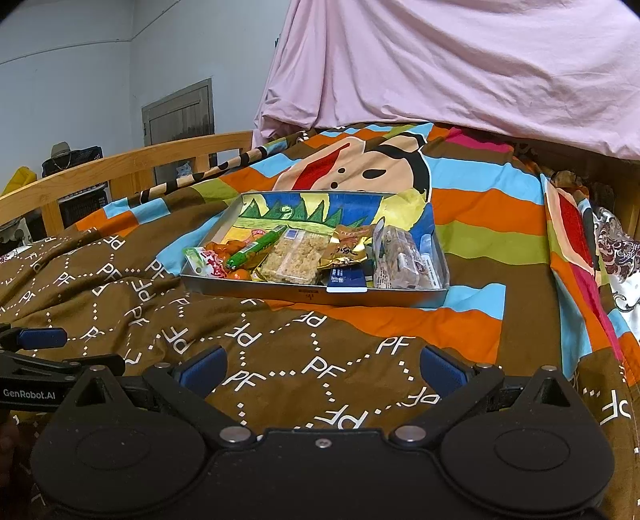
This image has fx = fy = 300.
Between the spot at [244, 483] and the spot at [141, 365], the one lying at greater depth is the spot at [141, 365].
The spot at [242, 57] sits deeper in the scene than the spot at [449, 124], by 565 mm.
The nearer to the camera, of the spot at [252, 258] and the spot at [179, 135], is the spot at [252, 258].
